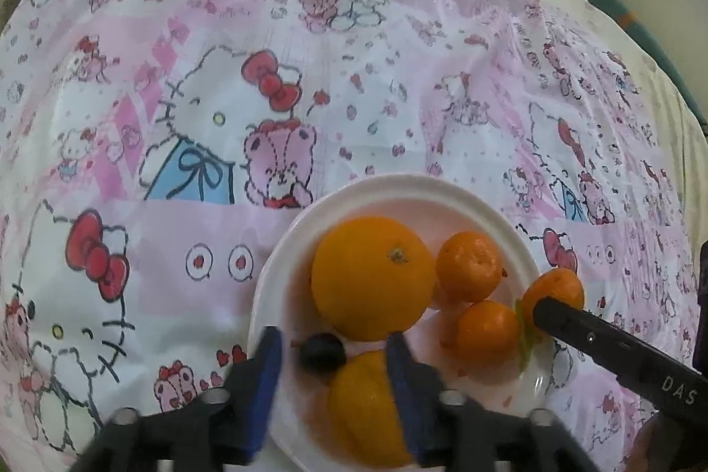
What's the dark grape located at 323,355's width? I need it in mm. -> 23 mm
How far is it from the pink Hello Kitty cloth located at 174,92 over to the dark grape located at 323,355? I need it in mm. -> 186 mm
